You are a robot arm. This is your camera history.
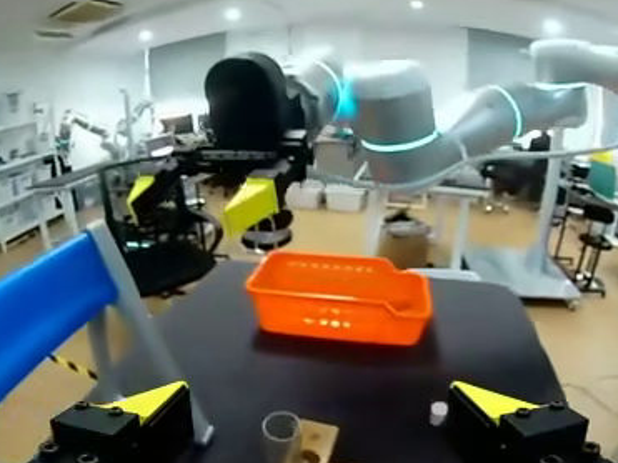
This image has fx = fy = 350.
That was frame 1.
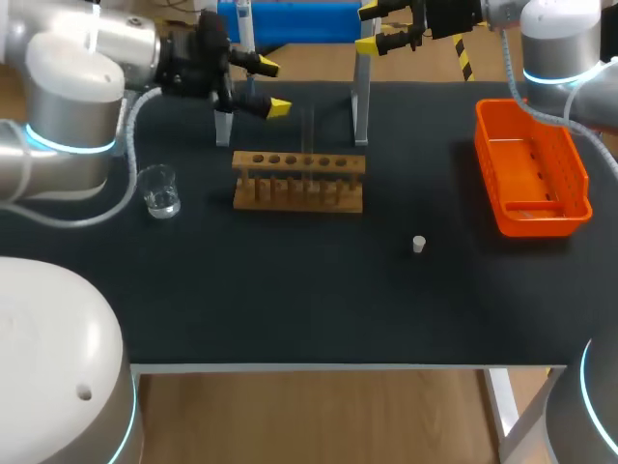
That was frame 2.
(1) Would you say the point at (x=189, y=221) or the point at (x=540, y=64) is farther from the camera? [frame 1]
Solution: point at (x=189, y=221)
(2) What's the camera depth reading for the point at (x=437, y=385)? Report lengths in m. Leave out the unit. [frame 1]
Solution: 0.45
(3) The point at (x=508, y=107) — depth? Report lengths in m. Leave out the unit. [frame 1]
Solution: 0.44
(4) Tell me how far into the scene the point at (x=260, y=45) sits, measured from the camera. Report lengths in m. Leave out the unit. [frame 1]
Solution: 4.96
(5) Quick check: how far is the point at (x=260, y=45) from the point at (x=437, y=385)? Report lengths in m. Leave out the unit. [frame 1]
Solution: 5.58
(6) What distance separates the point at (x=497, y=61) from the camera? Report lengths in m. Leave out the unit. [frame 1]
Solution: 4.38
